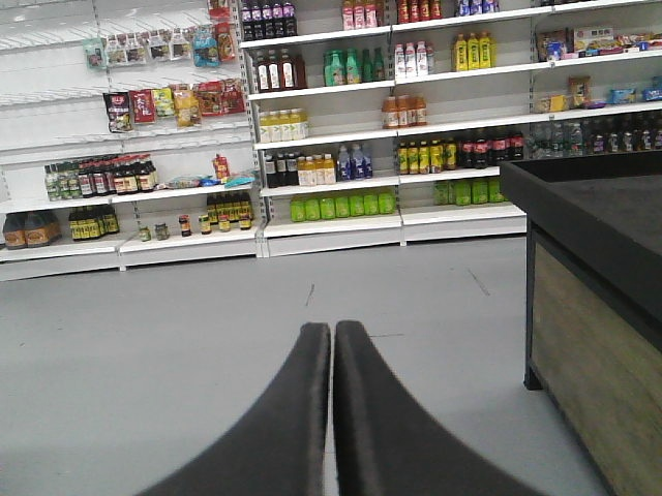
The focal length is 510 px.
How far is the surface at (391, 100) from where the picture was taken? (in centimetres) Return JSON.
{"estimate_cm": 312.7}

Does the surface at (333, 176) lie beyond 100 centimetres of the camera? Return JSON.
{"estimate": true}

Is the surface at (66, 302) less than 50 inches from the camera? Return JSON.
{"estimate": false}

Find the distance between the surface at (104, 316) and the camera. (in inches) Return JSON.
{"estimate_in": 100.9}

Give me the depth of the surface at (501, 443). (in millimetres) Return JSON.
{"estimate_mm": 1422}

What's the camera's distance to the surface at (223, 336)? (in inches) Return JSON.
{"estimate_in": 87.3}

